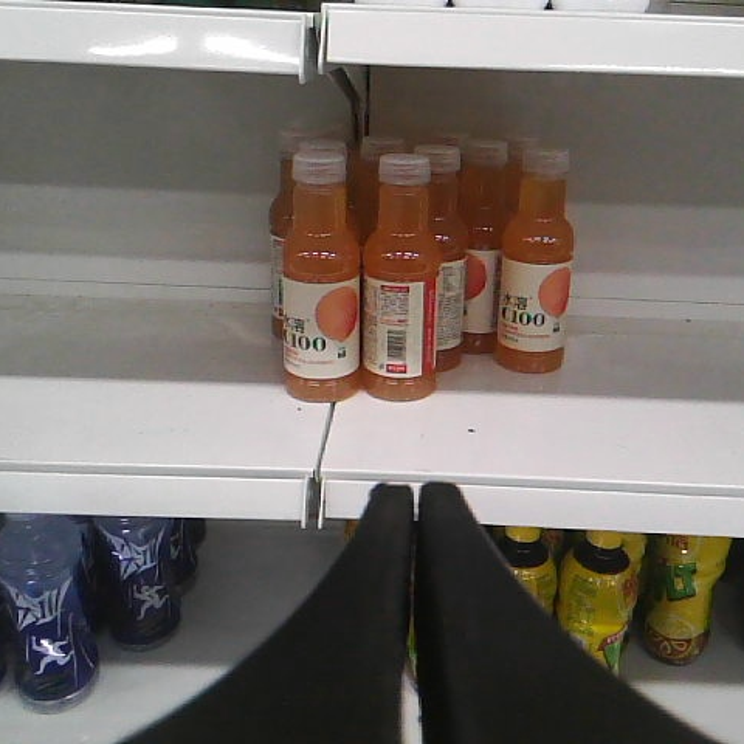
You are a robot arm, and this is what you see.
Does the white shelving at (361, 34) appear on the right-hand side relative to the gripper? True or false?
false
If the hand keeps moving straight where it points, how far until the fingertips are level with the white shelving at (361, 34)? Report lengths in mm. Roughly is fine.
approx. 348 mm
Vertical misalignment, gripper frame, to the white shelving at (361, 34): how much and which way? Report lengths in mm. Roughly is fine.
79 mm up
